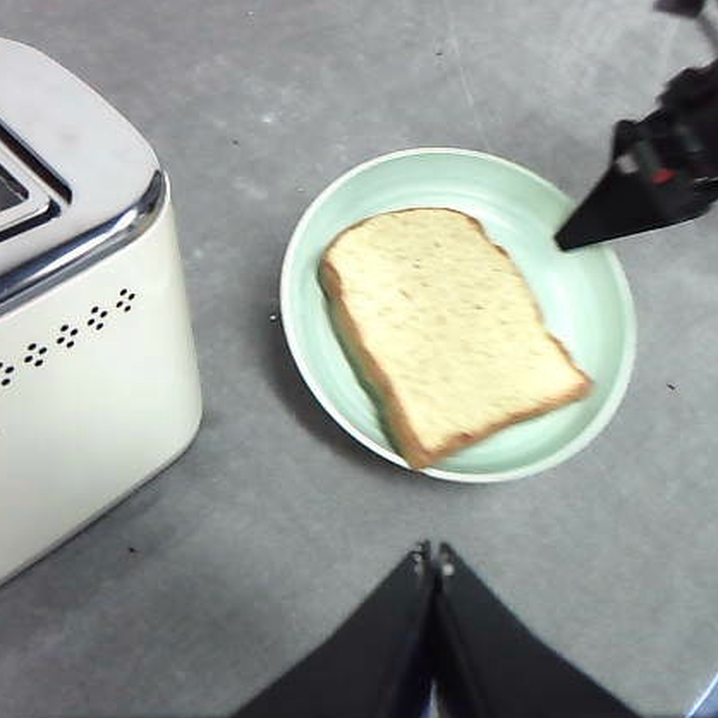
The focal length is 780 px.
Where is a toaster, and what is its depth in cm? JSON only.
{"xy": [9, 342], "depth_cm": 27.6}
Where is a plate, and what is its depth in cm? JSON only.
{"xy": [557, 299], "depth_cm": 50.6}
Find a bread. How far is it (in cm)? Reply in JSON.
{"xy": [445, 327], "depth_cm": 45.8}
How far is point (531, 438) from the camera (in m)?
0.455
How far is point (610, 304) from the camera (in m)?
0.492
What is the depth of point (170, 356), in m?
0.356
